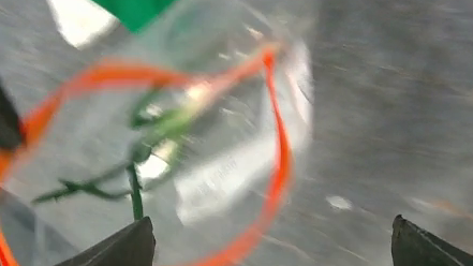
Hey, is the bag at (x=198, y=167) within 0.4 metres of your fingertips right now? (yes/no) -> Yes.
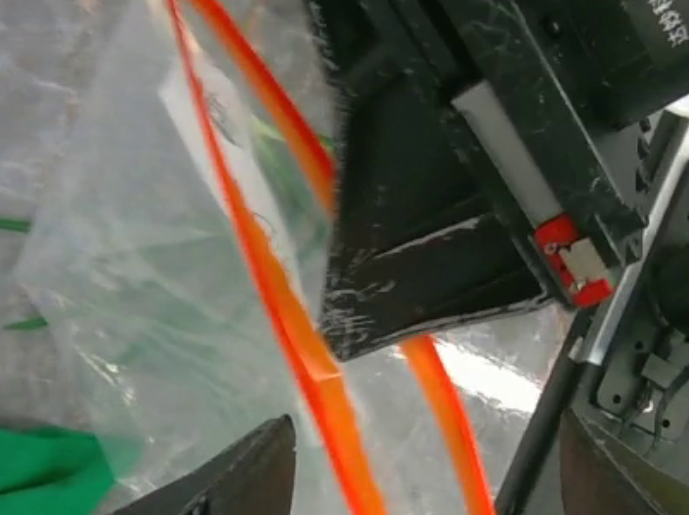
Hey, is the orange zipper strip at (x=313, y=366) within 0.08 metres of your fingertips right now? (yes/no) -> Yes.
